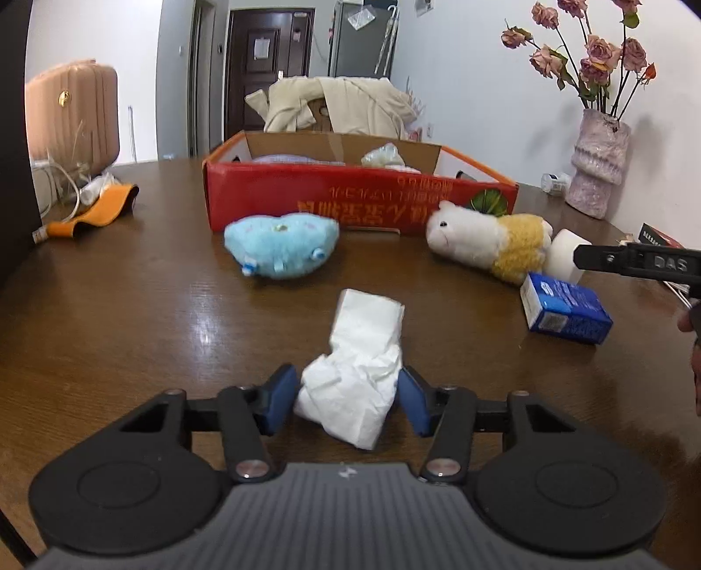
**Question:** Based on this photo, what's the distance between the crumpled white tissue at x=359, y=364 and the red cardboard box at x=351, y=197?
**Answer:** around 19.2cm

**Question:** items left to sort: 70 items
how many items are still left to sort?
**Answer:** there are 70 items left to sort.

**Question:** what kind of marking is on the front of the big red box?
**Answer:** it has yellowish-orange lettering printed across it.

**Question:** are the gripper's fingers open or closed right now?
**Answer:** the fingers are open, with a gap between the two blue tips.

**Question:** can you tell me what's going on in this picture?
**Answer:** a gripper with blue tips is reaching toward a crumpled white piece of paper or tissue on a dark wooden table, with soft toys, a red box and a vase of flowers further back.

